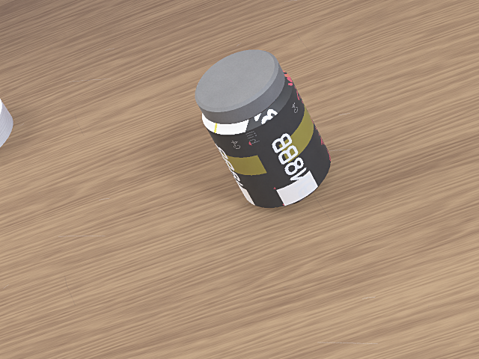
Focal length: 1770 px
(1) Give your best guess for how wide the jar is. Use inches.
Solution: 2.5 inches
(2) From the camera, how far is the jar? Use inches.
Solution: 45.5 inches
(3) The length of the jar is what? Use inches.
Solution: 4.3 inches
